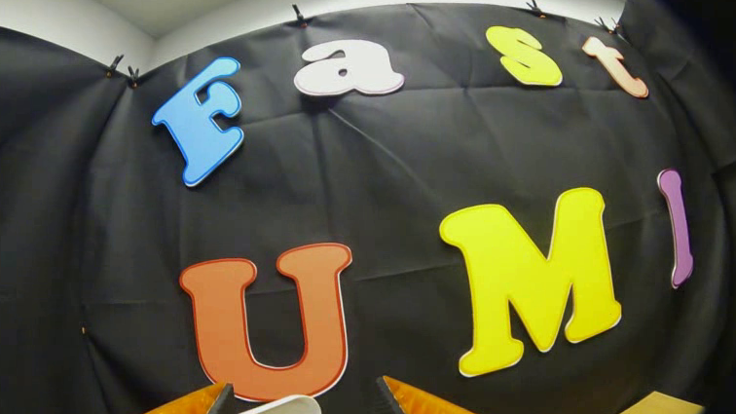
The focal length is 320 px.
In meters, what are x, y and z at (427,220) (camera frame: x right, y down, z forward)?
(0.094, 0.022, 0.482)

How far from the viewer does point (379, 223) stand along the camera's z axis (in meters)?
0.491

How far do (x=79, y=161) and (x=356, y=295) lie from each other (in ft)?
2.320

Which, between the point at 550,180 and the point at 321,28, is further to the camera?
the point at 321,28

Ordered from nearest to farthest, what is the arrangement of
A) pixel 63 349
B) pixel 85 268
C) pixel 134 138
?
1. pixel 63 349
2. pixel 85 268
3. pixel 134 138

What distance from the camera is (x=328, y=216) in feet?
1.662

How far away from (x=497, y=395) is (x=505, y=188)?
375 mm

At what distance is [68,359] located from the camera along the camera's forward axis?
306 millimetres

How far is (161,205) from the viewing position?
0.522 metres

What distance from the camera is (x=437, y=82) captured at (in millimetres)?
584

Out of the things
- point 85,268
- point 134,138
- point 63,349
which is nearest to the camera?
point 63,349

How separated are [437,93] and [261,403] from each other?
0.710 metres

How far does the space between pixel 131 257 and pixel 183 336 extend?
0.207 meters

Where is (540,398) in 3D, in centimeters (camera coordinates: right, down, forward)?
(31.2, 33.4, 36.5)

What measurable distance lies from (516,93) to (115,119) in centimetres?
95.5

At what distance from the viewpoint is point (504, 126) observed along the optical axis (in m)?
0.534

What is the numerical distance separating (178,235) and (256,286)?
20.1 cm

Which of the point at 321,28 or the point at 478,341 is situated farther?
the point at 321,28

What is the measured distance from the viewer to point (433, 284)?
0.444m

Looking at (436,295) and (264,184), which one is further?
(264,184)

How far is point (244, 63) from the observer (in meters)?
0.641

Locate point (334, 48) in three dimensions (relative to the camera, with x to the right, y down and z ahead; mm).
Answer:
(-58, -427, 644)

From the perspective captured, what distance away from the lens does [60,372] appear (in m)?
0.274
